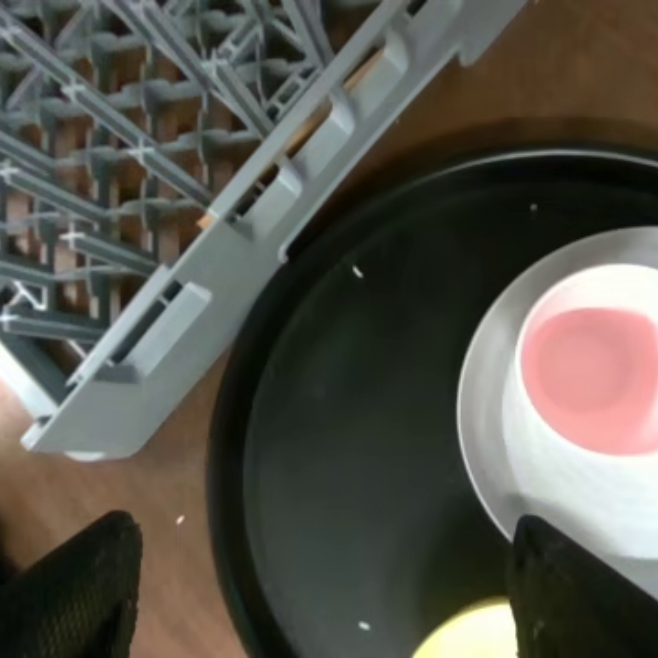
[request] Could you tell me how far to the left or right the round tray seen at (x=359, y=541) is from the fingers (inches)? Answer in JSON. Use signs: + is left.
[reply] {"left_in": -0.8}
